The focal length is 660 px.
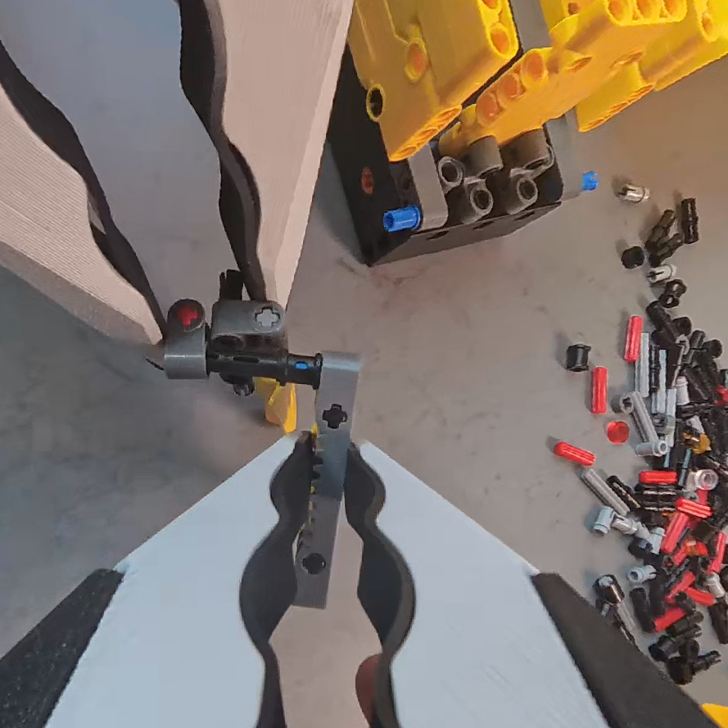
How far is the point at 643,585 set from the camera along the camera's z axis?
0.24 meters

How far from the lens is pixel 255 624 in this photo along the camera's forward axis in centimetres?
7.9

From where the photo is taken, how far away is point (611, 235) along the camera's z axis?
0.26 m

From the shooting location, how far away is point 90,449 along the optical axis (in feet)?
0.52

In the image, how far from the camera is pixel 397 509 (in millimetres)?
106

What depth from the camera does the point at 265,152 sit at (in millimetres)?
115

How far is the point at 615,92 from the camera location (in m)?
0.19

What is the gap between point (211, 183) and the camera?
187mm

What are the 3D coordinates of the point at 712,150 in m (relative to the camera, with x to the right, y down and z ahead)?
(0.137, -0.077, 0.294)

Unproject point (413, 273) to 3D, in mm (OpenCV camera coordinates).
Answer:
(14, -23, 214)

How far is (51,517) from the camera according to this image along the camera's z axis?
0.15 m
